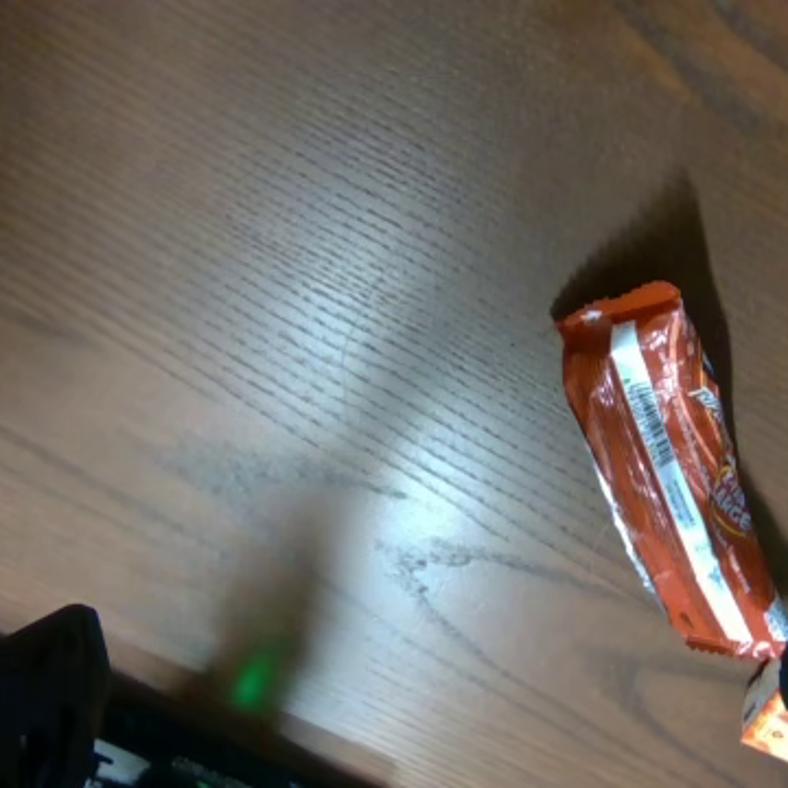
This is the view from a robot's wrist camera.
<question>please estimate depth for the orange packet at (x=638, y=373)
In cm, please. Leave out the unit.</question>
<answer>23</answer>
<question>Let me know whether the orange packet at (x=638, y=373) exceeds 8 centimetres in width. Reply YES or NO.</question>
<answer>NO.</answer>
